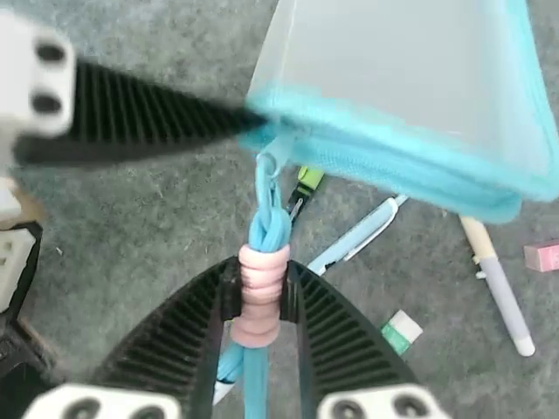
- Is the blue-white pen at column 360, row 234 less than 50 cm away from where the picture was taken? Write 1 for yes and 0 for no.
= 1
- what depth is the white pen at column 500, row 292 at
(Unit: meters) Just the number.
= 0.268
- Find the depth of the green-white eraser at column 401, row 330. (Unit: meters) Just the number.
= 0.254
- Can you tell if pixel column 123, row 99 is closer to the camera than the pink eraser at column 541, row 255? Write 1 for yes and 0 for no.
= 1
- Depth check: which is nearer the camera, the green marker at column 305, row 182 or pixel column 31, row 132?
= pixel column 31, row 132
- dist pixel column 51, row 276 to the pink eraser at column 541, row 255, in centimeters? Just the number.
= 31.6
